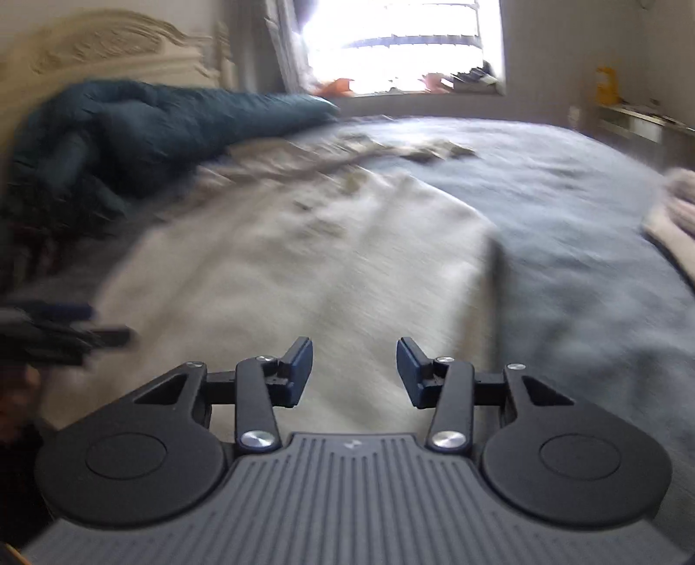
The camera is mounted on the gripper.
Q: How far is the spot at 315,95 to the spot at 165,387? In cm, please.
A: 250.3
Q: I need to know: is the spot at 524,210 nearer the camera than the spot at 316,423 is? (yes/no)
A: no
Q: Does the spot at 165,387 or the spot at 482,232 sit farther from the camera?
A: spot at 482,232
